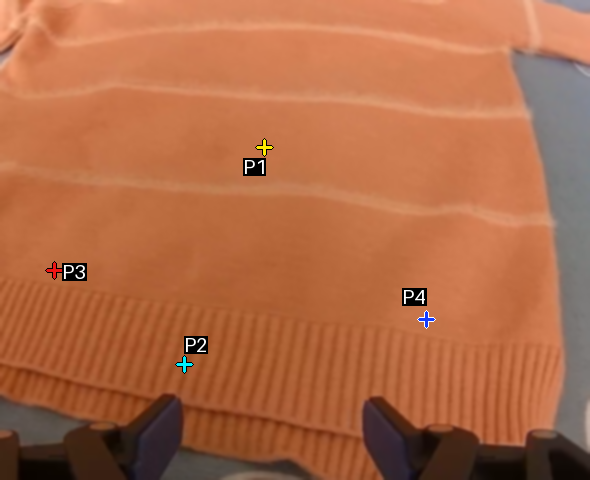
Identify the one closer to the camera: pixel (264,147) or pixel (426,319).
pixel (426,319)
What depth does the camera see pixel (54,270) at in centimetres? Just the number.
24.4
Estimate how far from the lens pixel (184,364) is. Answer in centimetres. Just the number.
21.5
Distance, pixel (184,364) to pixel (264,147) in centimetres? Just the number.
14.1
